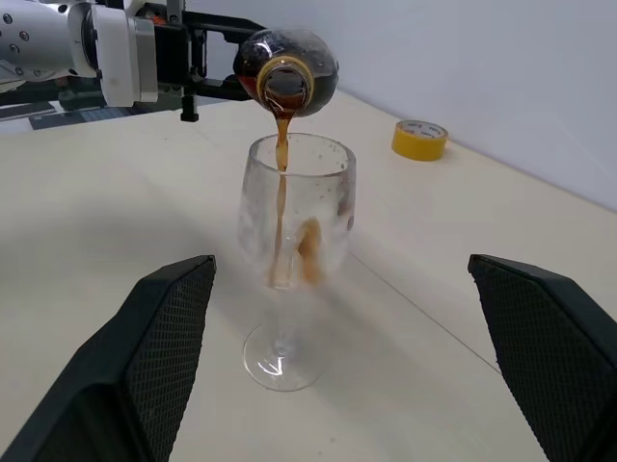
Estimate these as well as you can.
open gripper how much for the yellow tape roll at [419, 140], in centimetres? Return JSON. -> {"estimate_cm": 8.4}
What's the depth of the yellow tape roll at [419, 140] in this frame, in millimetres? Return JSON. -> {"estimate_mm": 594}
